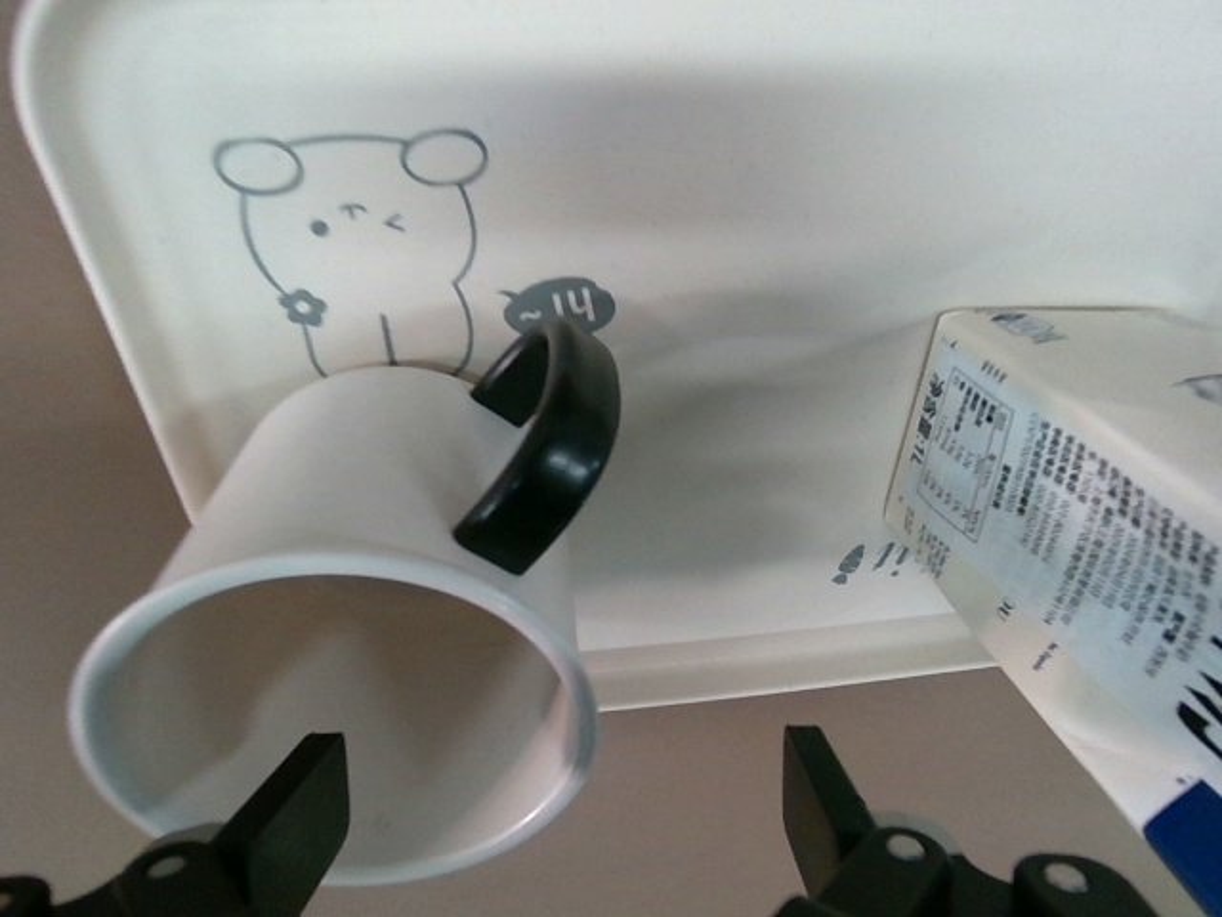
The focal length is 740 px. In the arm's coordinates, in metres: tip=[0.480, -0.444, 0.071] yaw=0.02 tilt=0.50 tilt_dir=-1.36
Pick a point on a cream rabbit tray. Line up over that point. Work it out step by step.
Cream rabbit tray: pixel (800, 230)
Spot straight below the gripper: (571, 746)
Offset right in the picture ~ 0.069 m
Offset up in the picture ~ 0.089 m
Picture right, in the arm's axes = (cos(yaw), sin(yaw)) = (cos(0.02), sin(0.02)) = (1.000, 0.020)
Picture up, in the arm's axes = (-sin(yaw), cos(yaw)) = (-0.020, 1.000)
Move = offset right * picture right + offset up * picture up = 0.069 * (1.000, 0.020) + 0.089 * (-0.020, 1.000) = (0.067, 0.090) m
New position = tip + move = (0.480, -0.444) + (0.067, 0.090) = (0.547, -0.354) m
Length of the move = sqrt(0.067**2 + 0.090**2) = 0.112 m
Lined up before moving (within 0.02 m)? 0.112 >= 0.02, so no
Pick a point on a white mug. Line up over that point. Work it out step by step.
White mug: pixel (352, 631)
Spot straight below the gripper: (571, 746)
Offset right in the picture ~ -0.058 m
Offset up in the picture ~ -0.008 m (as if seen from straight overhead; perspective puts the point's pixel above the landing spot)
Picture right, in the arm's axes = (cos(yaw), sin(yaw)) = (cos(0.02), sin(0.02)) = (1.000, 0.020)
Picture up, in the arm's axes = (-sin(yaw), cos(yaw)) = (-0.020, 1.000)
Move = offset right * picture right + offset up * picture up = -0.058 * (1.000, 0.020) + (-0.008) * (-0.020, 1.000) = (-0.058, -0.009) m
New position = tip + move = (0.480, -0.444) + (-0.058, -0.009) = (0.422, -0.453) m
Length of the move = sqrt((-0.058)**2 + (-0.009)**2) = 0.059 m
Lined up before moving (within 0.02 m)? 0.059 >= 0.02, so no
